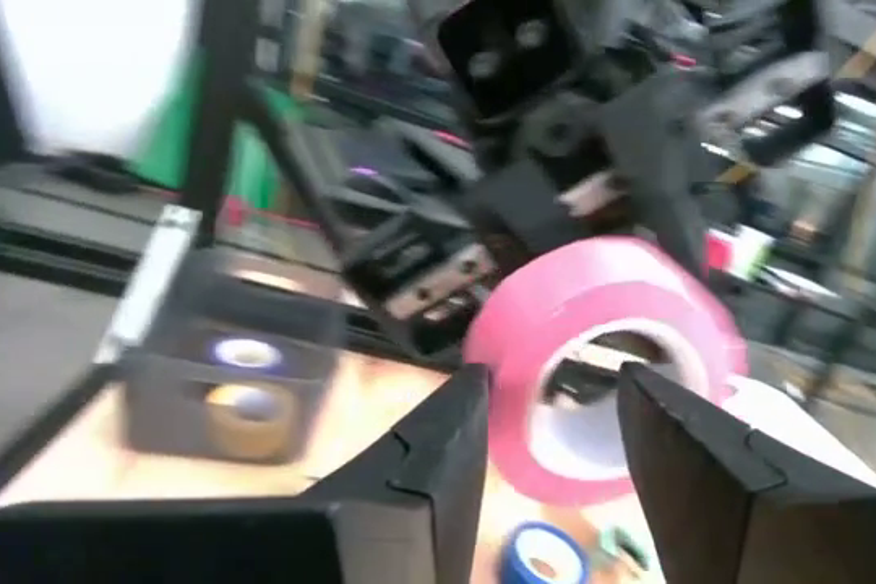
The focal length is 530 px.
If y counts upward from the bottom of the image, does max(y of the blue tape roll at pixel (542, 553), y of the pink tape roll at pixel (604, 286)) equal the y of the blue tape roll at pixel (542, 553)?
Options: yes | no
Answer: no
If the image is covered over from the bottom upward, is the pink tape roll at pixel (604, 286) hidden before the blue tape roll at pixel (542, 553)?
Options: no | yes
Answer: no
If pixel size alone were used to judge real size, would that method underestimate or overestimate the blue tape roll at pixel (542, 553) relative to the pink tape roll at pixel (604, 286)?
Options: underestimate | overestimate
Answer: underestimate
